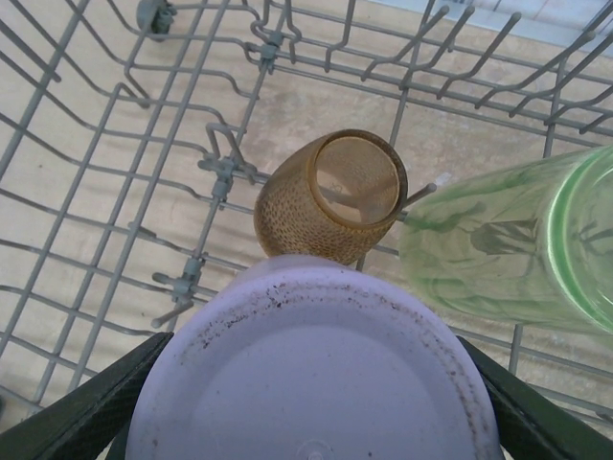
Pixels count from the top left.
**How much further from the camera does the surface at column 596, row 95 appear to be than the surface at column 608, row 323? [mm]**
212 millimetres

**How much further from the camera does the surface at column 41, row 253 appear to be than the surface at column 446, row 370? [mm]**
193 millimetres

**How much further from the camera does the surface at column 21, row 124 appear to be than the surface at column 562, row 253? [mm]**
122 millimetres

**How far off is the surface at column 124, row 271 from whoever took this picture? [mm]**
289 millimetres

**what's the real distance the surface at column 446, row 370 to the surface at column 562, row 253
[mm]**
73 millimetres

